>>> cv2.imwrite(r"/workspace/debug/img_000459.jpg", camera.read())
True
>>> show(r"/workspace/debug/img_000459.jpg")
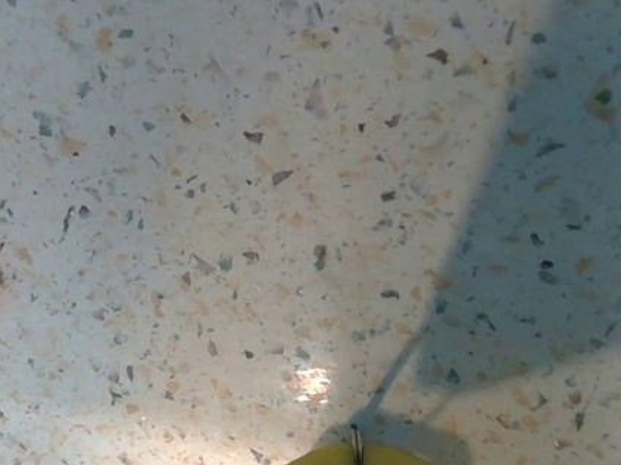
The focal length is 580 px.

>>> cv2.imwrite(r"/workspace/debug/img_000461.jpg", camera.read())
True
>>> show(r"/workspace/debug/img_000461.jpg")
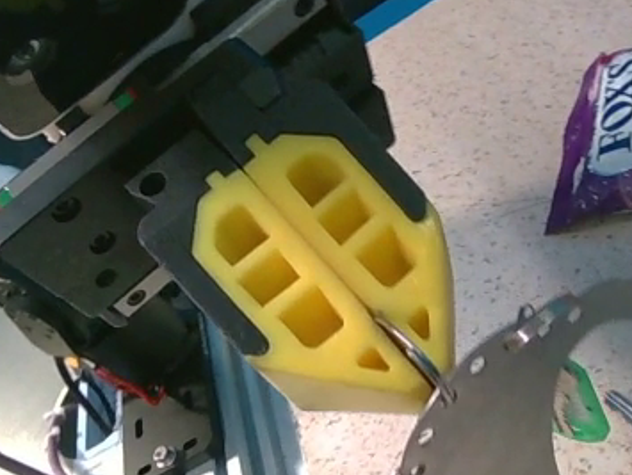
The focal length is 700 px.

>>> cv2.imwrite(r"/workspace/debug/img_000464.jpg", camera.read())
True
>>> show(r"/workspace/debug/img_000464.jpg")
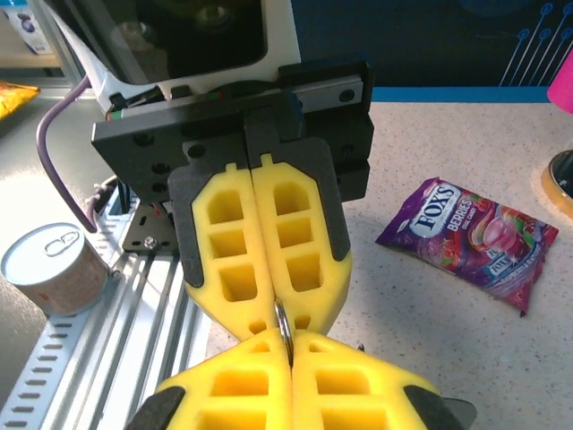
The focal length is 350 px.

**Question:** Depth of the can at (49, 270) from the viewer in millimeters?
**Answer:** roughly 318 mm

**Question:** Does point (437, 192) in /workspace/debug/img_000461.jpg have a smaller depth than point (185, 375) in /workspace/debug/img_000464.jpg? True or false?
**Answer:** false

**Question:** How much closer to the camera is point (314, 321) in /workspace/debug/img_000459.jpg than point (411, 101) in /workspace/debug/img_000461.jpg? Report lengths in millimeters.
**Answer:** 458 mm

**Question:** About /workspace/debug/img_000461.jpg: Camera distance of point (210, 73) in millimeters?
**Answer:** roughly 157 mm

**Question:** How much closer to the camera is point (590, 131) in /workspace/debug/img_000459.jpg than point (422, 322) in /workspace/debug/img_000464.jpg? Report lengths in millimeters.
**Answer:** 272 mm

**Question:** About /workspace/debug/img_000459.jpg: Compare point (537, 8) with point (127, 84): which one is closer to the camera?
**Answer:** point (537, 8)

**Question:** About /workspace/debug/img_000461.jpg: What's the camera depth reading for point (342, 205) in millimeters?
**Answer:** roughly 148 mm

